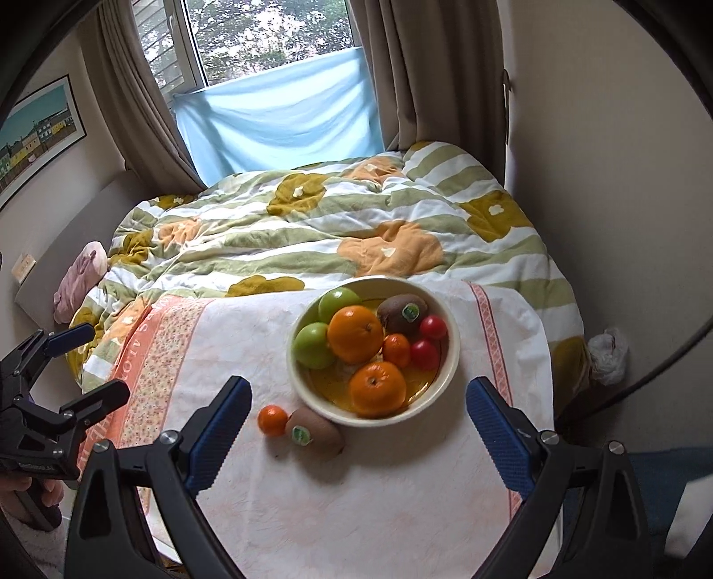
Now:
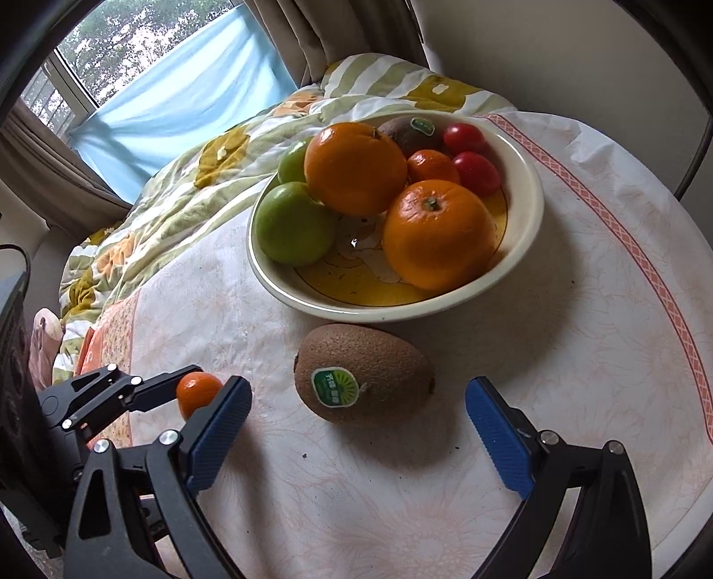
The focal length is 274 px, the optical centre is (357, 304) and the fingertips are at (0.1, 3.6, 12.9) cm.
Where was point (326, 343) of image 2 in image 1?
[305, 417]
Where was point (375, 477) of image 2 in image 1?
[303, 479]
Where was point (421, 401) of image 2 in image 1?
[334, 455]
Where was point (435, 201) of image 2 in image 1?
[374, 380]
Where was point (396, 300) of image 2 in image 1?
[347, 408]
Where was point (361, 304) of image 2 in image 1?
[331, 402]
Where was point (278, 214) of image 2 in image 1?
[307, 344]
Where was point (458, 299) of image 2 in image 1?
[365, 425]
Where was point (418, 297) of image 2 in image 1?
[354, 413]
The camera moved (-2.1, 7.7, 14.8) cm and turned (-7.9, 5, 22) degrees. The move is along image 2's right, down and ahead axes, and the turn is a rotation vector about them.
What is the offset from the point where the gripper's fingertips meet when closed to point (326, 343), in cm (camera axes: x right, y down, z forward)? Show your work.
Same point in image 1: (305, 417)
Lens distortion: too large to triangulate
Estimated depth ≈ 11.6 cm
Right of the camera = (x − centre x) × depth / focal length = (326 − 357) × 11.6 / 274 = -1.3 cm
Down from the camera = (y − centre y) × depth / focal length = (343 − 304) × 11.6 / 274 = 1.7 cm
Offset = (right, down, depth) − fingertips = (-1.3, 1.7, 11.6) − (0.1, 3.6, 12.9) = (-1.4, -1.9, -1.3) cm
If I closed now, would that point be between the fingertips? no
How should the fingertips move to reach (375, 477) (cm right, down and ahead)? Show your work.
Same point in image 1: (303, 479)
Lens distortion: too large to triangulate
Estimated depth ≈ 11.8 cm
Right of the camera ≈ 0.9 cm
Down from the camera ≈ 8.8 cm
Offset = (right, down, depth) − fingertips = (0.9, 8.8, 11.8) − (0.1, 3.6, 12.9) = (0.8, 5.2, -1.1) cm
If I closed now, would that point be between the fingertips? no
